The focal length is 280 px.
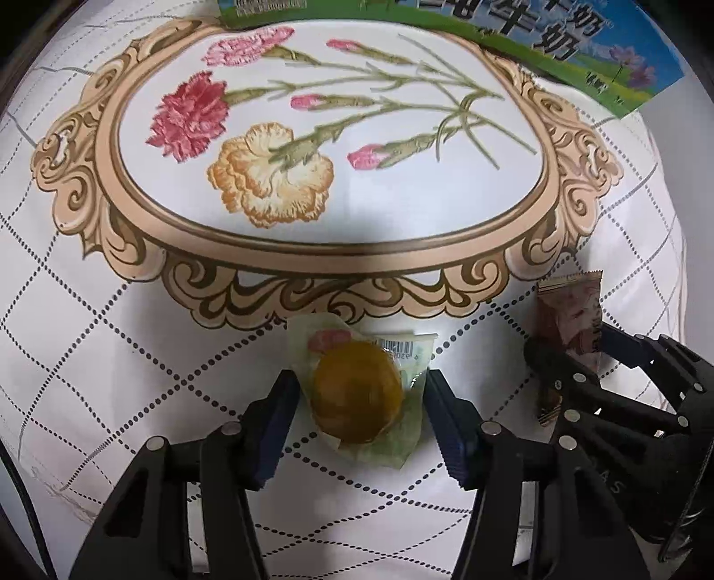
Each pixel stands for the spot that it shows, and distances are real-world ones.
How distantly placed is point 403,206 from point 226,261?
78 millimetres

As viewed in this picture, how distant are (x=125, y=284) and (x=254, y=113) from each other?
101 mm

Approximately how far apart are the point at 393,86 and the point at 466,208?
0.226ft

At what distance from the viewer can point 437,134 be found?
0.348ft

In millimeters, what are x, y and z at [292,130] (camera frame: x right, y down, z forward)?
(-29, -72, 99)

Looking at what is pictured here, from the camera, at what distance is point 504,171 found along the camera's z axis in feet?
0.37

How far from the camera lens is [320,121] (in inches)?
3.91

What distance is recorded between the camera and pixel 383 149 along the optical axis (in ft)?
0.34

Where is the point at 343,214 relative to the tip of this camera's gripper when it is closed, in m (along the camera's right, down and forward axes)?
(-0.006, -0.069, -0.023)

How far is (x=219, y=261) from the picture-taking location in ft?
0.34

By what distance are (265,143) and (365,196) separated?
50 mm

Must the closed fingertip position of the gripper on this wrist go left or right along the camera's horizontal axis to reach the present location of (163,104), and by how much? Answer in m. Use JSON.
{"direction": "left", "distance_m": 0.097}

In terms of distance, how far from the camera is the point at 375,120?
4.02 inches

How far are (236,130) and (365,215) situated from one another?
71 millimetres

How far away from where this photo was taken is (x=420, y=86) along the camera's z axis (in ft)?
0.33

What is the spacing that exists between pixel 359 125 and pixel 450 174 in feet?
0.15

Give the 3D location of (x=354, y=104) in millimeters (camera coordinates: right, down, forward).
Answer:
(-2, -87, 99)

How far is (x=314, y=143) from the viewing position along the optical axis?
0.332 feet

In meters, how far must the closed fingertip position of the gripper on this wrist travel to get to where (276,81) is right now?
0.14

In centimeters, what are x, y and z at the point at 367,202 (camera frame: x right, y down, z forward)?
(0.3, -4.0, 10.8)

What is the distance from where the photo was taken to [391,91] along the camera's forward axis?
100 millimetres
